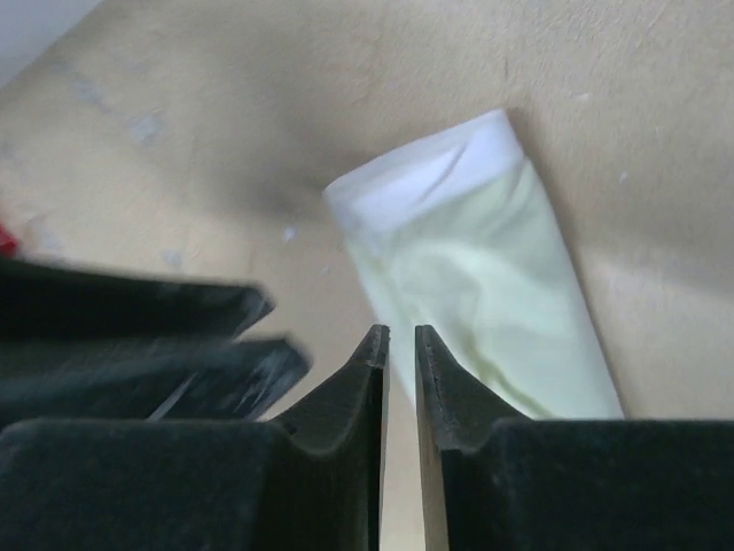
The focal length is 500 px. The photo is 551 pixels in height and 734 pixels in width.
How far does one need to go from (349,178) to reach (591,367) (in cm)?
11.7

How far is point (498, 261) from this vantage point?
176mm

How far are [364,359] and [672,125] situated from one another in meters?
0.11

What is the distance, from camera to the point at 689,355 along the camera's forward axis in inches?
6.46

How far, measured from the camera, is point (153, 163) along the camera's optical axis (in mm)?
249

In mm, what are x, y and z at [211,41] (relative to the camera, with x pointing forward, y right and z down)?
(200, -60, -91)

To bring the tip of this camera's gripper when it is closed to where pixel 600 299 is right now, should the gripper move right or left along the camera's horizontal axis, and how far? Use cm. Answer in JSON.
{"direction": "right", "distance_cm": 7.2}

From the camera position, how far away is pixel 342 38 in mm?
174

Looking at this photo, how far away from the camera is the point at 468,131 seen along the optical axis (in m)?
0.17

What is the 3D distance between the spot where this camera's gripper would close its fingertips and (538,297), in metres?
0.06

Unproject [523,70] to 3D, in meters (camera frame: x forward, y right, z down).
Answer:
(0.150, 0.048, -0.063)

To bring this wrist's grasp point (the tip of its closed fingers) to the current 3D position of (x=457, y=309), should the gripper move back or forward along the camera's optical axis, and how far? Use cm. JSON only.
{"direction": "forward", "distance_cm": 4.4}

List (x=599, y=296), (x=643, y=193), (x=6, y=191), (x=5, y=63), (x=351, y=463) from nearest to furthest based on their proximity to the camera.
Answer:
(x=351, y=463) → (x=643, y=193) → (x=599, y=296) → (x=5, y=63) → (x=6, y=191)

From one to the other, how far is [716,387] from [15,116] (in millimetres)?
356

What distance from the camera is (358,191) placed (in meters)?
0.19

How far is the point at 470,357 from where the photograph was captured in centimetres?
19.7

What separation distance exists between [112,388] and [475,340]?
0.13 metres

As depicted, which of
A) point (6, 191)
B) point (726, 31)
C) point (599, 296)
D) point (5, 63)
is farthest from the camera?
point (6, 191)

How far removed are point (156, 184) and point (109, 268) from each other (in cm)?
8.4

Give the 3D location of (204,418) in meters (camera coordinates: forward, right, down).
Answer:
(0.135, -0.043, 0.038)

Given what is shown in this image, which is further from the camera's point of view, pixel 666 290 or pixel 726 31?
pixel 666 290

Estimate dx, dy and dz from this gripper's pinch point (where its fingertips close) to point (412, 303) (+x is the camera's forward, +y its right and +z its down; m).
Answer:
(0.054, 0.008, -0.006)

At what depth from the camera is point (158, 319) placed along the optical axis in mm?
172

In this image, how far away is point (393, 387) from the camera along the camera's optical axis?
240 mm

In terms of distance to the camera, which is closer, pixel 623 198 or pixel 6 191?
pixel 623 198

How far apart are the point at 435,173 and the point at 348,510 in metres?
0.13

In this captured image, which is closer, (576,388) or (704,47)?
(704,47)
